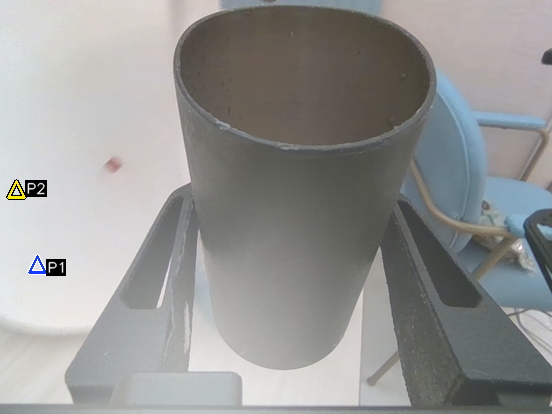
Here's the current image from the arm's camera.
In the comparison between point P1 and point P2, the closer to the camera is point P2.
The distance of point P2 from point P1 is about 58 millimetres.
